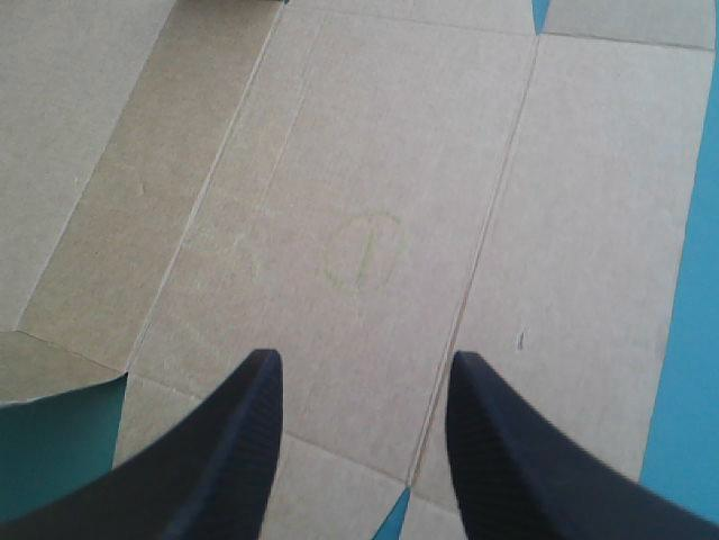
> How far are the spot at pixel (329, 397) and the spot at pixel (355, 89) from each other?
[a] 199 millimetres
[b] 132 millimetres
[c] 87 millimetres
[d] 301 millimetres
[a] 199 millimetres
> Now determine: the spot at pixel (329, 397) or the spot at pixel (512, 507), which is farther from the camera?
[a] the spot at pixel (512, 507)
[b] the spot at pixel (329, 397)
[b] the spot at pixel (329, 397)
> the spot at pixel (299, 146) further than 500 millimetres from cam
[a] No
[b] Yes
[a] No
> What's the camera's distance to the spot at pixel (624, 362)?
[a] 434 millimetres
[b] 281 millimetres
[b] 281 millimetres
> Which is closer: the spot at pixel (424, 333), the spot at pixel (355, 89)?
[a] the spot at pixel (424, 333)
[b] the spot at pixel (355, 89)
[a] the spot at pixel (424, 333)
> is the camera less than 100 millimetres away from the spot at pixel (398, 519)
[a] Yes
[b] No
[b] No
